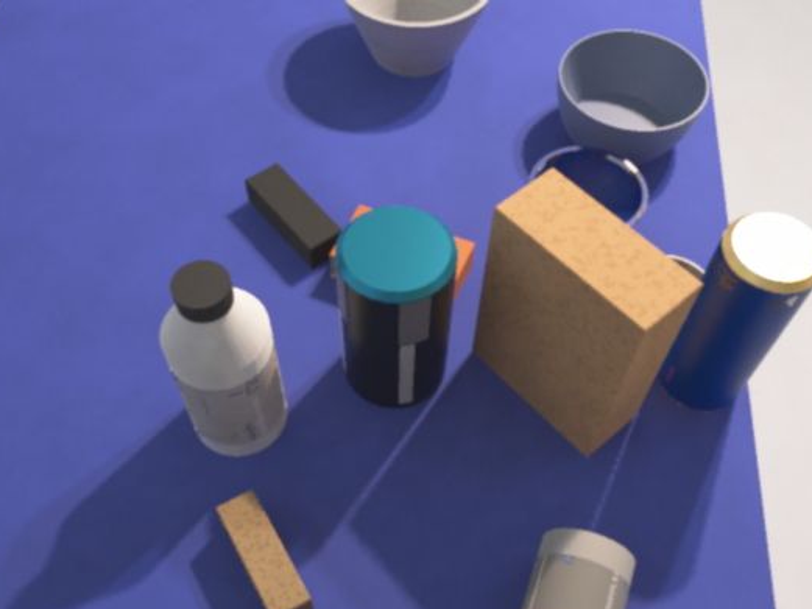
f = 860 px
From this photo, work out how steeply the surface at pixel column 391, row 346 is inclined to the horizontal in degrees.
90°
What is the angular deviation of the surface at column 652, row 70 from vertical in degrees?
18°
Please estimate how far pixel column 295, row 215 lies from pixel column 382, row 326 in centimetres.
17.0 centimeters
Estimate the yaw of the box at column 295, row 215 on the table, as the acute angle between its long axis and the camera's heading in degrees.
40°
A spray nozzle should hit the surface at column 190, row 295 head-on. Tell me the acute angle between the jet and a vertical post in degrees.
0°
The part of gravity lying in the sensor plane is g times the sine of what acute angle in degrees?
36°
